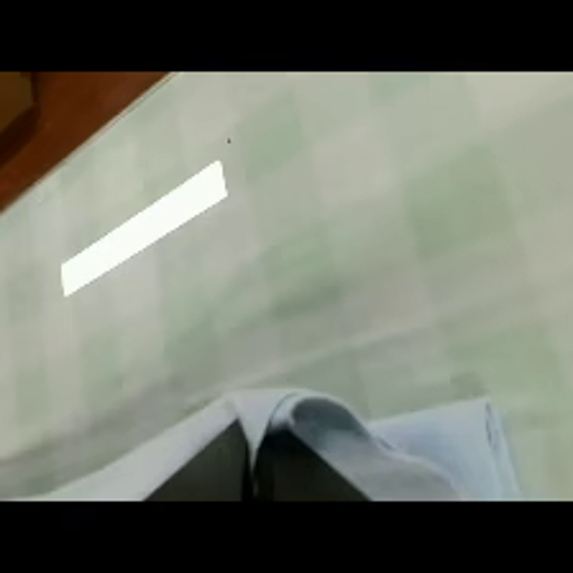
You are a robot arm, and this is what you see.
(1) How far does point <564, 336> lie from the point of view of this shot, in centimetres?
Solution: I'd say 20.8 centimetres.
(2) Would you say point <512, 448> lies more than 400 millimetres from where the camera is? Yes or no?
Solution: No
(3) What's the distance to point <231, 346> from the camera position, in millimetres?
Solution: The depth is 302 millimetres.
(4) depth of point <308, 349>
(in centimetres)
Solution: 27.3 centimetres, roughly.
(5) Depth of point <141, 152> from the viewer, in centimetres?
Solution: The camera is 36.5 centimetres from point <141, 152>.
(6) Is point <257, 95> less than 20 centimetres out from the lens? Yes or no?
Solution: No
